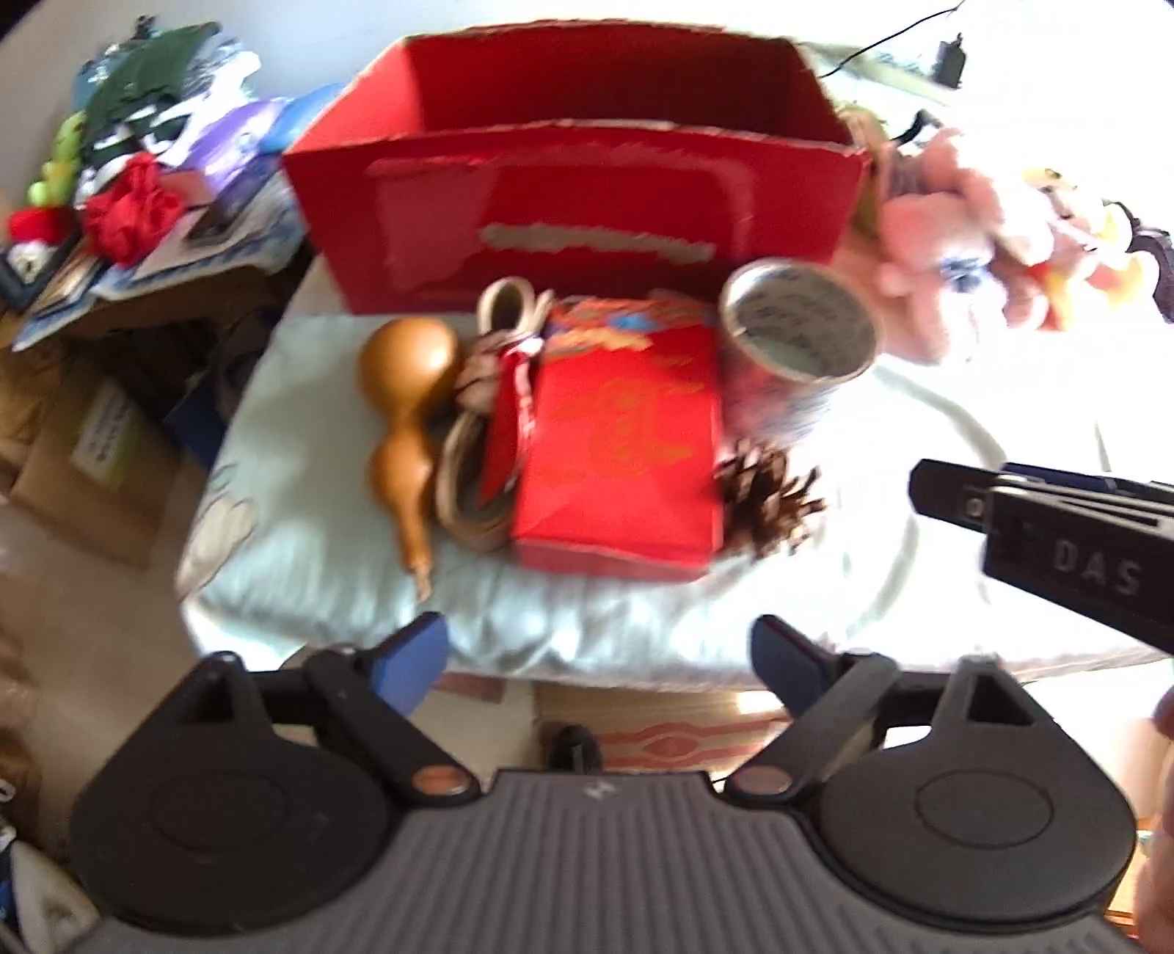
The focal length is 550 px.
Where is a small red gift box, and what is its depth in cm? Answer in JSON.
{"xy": [624, 456], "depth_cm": 22.2}
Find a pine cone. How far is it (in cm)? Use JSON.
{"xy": [767, 495], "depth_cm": 20.9}
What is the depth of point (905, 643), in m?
0.225
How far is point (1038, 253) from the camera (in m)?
0.244
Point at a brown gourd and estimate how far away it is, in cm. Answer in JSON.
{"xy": [400, 410], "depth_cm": 24.6}
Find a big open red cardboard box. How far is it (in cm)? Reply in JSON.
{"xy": [573, 213], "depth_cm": 24.2}
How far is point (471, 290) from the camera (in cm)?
29.7
